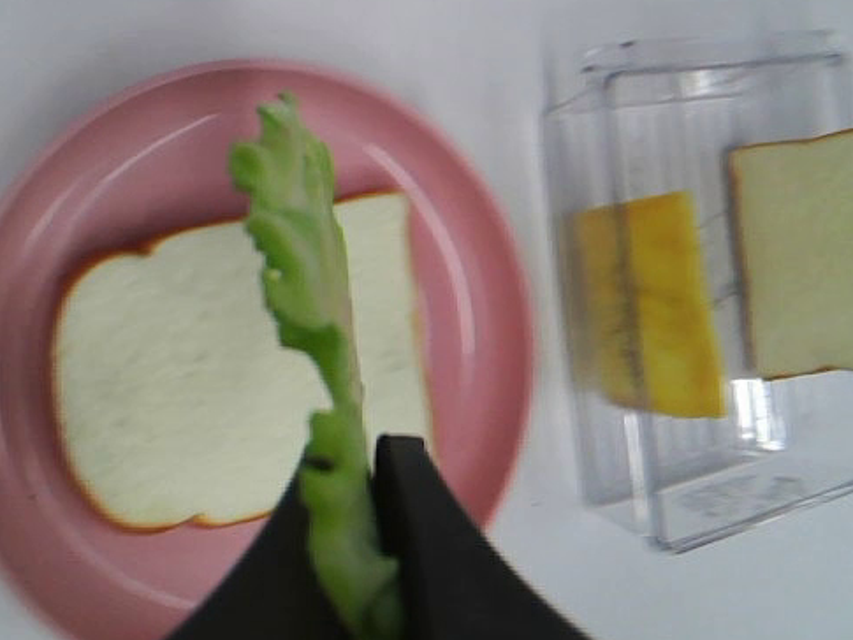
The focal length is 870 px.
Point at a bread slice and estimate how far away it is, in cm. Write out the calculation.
Pixel: (829, 206)
Opposite edges: (827, 136), (827, 368)
Size in pixels = 368 - 136 = 232 px
Real size ≈ 9.9 cm
Distance = focal length · real size / size in pixels = 870 · 9.9 / 232 = 37.1 cm
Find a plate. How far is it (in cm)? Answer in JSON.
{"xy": [138, 171], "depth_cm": 30.1}
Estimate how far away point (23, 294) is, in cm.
28.4
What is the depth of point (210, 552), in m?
0.31
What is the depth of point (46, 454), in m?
0.28
